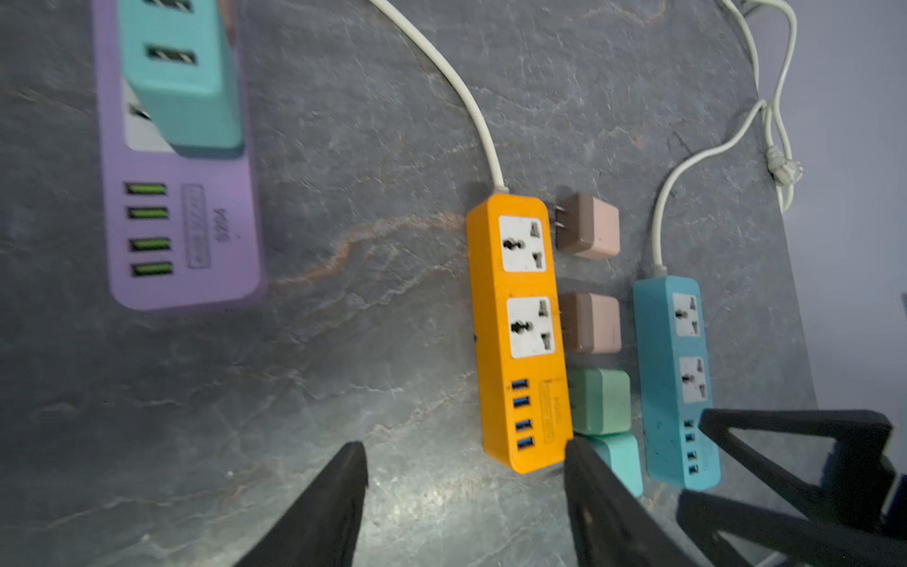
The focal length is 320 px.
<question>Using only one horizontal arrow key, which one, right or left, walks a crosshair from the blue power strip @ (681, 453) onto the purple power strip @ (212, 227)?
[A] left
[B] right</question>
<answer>[A]</answer>
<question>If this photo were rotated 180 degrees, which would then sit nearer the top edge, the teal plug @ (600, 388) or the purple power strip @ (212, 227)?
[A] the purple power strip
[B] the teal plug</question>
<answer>[B]</answer>
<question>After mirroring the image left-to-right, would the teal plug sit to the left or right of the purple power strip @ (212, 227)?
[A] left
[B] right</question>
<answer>[A]</answer>
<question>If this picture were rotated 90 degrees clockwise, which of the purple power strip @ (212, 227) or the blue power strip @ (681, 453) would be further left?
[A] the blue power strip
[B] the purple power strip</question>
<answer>[A]</answer>
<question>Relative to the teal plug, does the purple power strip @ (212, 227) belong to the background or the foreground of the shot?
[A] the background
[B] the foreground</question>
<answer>[B]</answer>
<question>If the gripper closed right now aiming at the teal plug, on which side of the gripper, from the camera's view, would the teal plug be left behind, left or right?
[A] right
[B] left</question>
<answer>[A]</answer>
